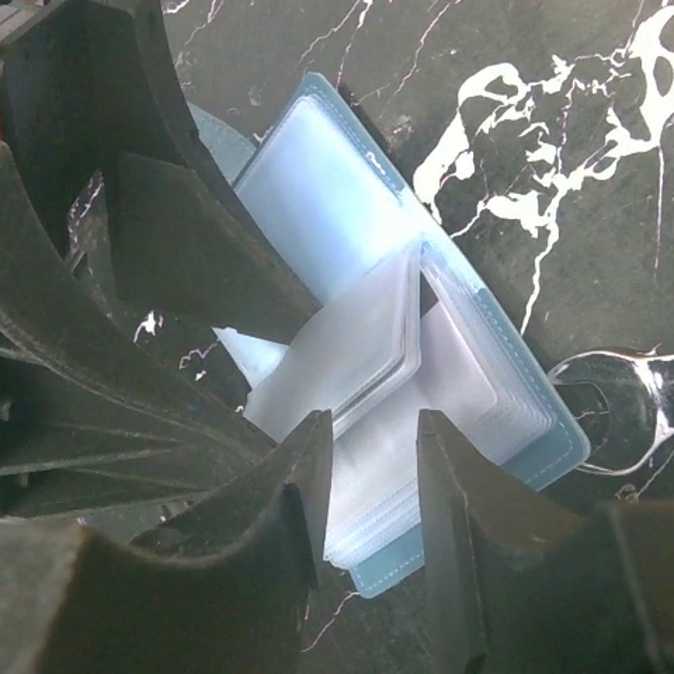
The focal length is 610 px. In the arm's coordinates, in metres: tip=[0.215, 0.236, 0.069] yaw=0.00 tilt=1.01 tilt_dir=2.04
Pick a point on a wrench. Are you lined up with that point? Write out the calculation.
Wrench: at (659, 392)
Going straight down, the gripper lands at: (378, 410)
Error right in the image ≈ 0.060 m
Error up in the image ≈ 0.004 m
Image right, in the arm's axes = (cos(yaw), sin(yaw)) = (cos(0.00), sin(0.00)) = (1.000, 0.000)
Image up, in the arm's axes = (-sin(yaw), cos(yaw)) = (0.000, 1.000)
Move = error right * image right + error up * image up = 0.060 * (1.000, 0.000) + 0.004 * (0.000, 1.000) = (0.060, 0.004) m
New position = tip + move = (0.215, 0.236) + (0.060, 0.004) = (0.275, 0.240) m
Length of the move = sqrt(0.060^2 + 0.004^2) = 0.060 m
Lined up (within 0.02 m)? 0.060 >= 0.02, so no
